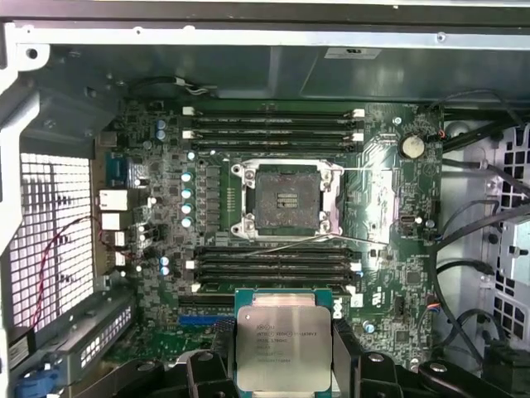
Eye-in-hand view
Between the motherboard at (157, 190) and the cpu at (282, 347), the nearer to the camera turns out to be the cpu.
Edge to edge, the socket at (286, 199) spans 3.4 inches.
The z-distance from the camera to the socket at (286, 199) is 11.9 inches.
